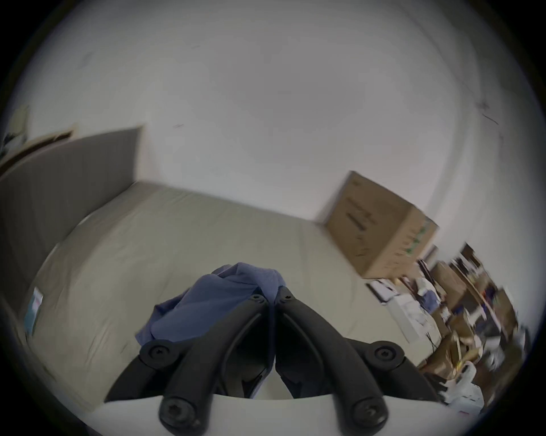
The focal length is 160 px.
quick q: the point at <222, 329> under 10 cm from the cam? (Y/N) Y
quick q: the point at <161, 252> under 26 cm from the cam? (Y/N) N
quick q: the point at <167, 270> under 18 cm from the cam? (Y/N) N
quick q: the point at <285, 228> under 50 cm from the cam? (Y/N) N
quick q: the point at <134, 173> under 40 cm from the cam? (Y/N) N
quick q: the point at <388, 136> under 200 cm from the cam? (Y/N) Y
